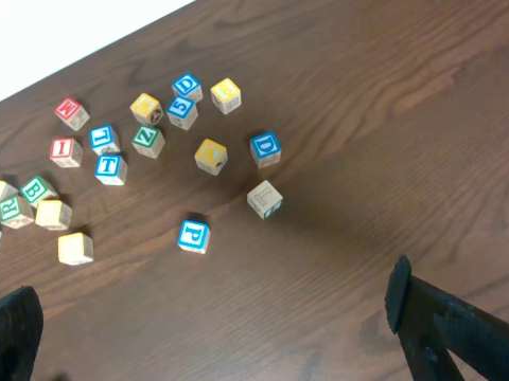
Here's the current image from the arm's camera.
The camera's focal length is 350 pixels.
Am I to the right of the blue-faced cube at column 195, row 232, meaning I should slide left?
yep
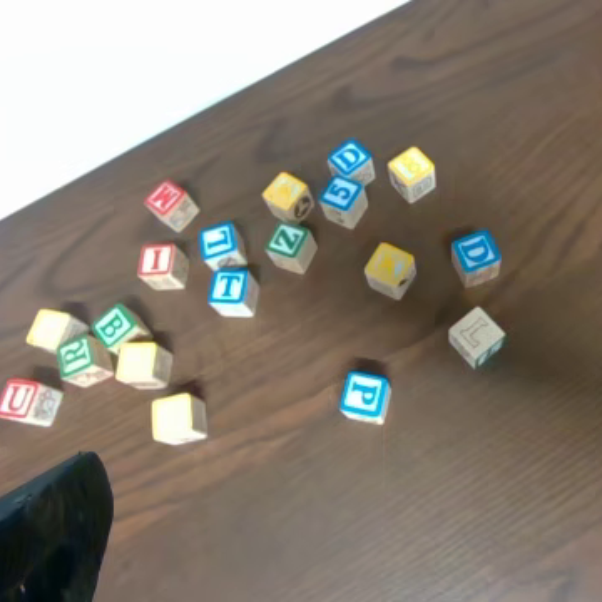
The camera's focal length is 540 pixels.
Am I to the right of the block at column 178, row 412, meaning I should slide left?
yep
